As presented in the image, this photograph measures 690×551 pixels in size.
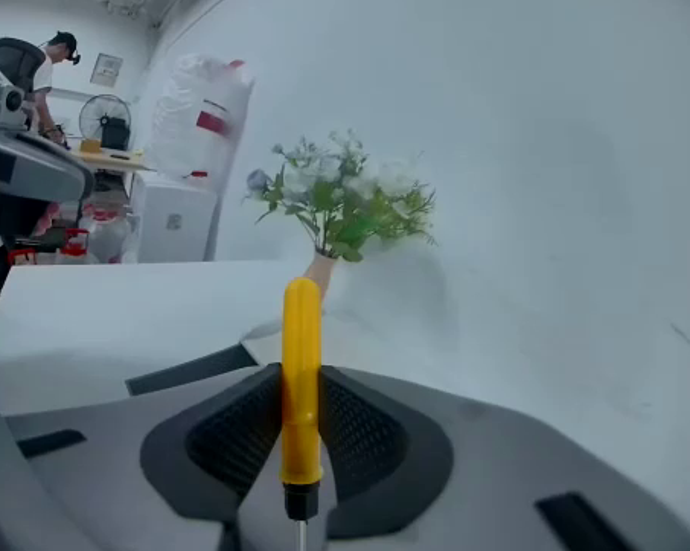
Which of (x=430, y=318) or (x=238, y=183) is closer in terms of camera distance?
(x=430, y=318)

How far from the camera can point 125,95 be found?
1909 mm

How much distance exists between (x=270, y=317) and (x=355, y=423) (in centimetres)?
34.2

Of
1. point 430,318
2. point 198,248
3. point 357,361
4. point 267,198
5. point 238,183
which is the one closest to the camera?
point 357,361

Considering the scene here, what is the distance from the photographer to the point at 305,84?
0.545m

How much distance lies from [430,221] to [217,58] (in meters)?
0.885

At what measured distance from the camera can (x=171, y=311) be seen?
284 mm

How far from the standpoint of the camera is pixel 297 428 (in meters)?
0.100

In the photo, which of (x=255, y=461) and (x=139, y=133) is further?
(x=139, y=133)

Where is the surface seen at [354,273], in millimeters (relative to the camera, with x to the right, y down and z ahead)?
(21, -5, 515)

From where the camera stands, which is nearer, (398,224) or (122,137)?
(398,224)

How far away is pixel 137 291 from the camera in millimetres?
275

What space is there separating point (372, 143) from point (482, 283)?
359mm

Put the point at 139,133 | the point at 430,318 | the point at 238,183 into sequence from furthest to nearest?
the point at 139,133
the point at 238,183
the point at 430,318

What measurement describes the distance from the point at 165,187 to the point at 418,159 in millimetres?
763

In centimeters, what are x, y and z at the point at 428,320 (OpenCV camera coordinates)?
(16.1, 8.6, 43.9)

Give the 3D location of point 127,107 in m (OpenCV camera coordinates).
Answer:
(-3.136, -2.537, 1.944)

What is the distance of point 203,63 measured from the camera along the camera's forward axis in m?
0.498

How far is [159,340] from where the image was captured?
23.2 centimetres

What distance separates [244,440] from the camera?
7.4 cm

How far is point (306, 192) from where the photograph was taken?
0.311 m

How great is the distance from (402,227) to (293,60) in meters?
0.725

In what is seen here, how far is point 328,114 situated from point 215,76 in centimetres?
49.1
